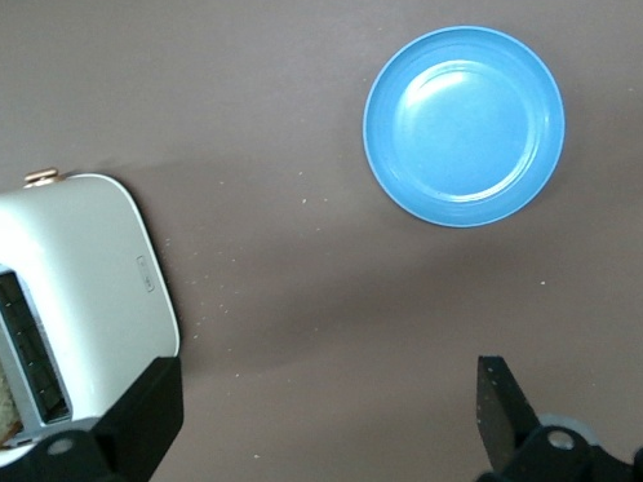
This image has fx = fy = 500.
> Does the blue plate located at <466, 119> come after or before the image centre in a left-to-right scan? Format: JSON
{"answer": "after"}
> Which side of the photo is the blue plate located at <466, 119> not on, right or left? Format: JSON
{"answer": "left"}
